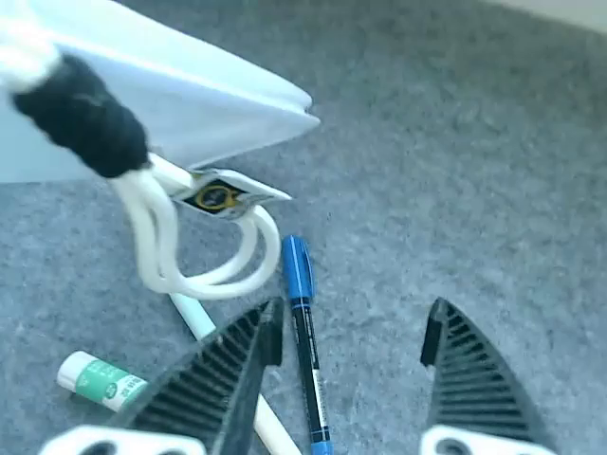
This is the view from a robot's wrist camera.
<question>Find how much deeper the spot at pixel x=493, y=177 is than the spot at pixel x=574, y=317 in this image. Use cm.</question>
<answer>5.1 centimetres</answer>
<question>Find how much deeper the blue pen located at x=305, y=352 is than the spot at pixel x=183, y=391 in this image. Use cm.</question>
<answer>15.4 centimetres</answer>
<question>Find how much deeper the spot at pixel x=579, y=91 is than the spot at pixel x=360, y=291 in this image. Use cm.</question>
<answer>7.7 centimetres</answer>
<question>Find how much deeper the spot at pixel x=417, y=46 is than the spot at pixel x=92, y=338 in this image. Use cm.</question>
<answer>11.9 centimetres</answer>
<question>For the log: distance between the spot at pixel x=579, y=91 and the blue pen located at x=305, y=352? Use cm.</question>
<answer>29.5 centimetres</answer>
